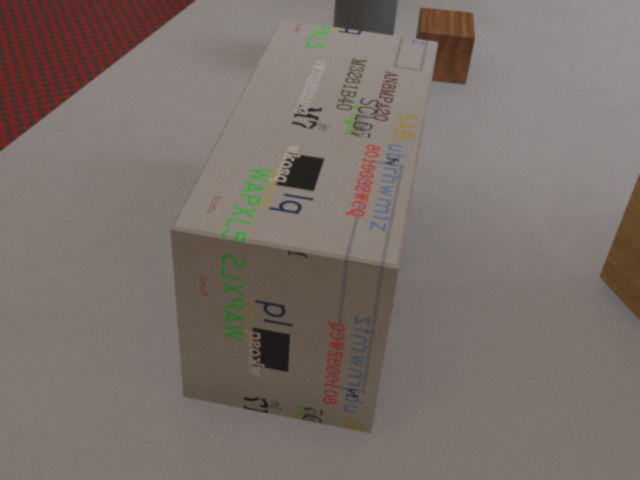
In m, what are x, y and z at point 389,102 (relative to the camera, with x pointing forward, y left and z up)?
(0.270, -0.023, 0.046)

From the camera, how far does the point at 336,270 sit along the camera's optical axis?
0.699ft

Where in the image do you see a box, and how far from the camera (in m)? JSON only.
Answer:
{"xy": [303, 227], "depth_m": 0.218}

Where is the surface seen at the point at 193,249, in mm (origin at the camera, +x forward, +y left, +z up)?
(218, 34, -3)

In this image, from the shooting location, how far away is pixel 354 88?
0.902ft

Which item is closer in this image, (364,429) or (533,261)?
(364,429)

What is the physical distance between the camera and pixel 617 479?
0.814 feet

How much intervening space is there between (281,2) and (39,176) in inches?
8.20

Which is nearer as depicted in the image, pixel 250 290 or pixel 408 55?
pixel 250 290

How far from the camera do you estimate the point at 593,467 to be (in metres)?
0.251

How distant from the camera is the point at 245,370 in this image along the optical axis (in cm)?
24.6

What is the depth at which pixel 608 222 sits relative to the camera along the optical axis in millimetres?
345

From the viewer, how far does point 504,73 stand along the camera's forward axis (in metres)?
0.438

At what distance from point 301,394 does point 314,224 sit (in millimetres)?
60

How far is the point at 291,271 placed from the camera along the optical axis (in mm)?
216

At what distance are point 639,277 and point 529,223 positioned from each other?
0.059 m

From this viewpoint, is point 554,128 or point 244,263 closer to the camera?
point 244,263

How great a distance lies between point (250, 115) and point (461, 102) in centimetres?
18.3
